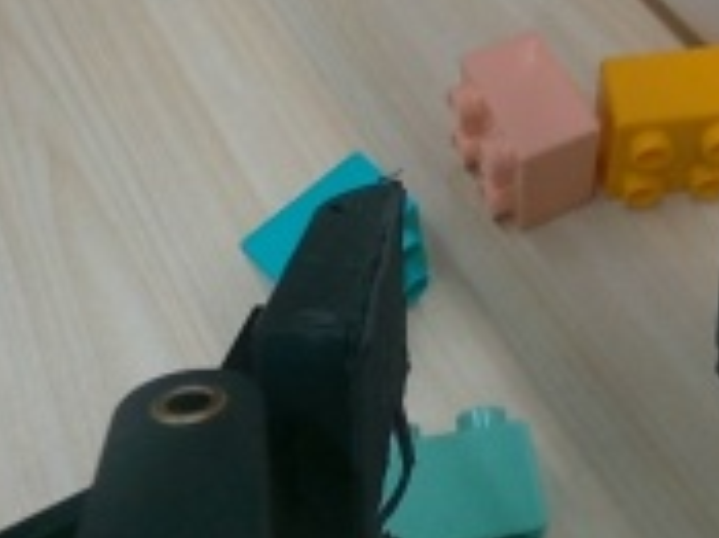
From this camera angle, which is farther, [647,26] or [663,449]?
[647,26]

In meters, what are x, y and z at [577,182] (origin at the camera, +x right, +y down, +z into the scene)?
(0.050, -0.020, 0.198)

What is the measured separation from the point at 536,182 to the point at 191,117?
3.80 inches

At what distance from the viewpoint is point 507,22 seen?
0.238 metres

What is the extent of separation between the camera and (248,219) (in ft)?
0.729

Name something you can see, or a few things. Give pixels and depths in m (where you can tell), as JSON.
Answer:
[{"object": "blue brick", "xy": [297, 219]}, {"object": "pink brick", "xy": [523, 133], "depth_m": 0.184}, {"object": "teal brick", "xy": [470, 507], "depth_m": 0.153}]

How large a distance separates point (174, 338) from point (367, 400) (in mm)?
140

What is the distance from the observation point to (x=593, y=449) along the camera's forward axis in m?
0.184

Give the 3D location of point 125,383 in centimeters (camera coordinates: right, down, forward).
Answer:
(-5.0, 2.5, 20.8)

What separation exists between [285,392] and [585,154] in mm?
130

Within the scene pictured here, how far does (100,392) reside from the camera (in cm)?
20.7

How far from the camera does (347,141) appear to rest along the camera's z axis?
228mm

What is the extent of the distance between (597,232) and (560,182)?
1.8 cm

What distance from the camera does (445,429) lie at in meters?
0.191

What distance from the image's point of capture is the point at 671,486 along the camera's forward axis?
0.178 meters

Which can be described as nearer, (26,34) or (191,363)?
(191,363)

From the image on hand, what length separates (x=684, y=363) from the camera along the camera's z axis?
0.188 meters
